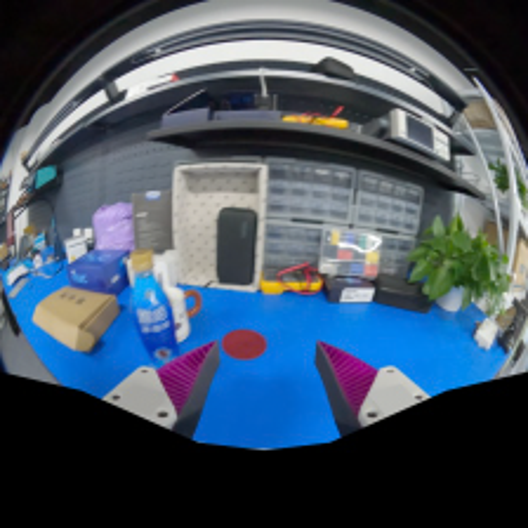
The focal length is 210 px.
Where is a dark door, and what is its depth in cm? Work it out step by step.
Position in the image: (236, 246)
Edges: (236, 208), (236, 284)
Size in pixels = 284 - 208 = 76 px
True size ≈ 21.1 cm
Distance from the camera = focal length × true size / size in pixels = 210 × 21.1 / 76 = 58.3 cm
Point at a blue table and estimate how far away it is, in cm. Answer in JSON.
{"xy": [331, 319], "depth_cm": 48.1}
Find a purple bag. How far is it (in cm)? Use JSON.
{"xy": [111, 229], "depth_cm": 55.6}
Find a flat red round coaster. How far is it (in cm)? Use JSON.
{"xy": [246, 345], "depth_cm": 38.3}
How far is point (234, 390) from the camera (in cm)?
28.0
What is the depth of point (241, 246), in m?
0.544
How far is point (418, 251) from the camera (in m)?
0.529
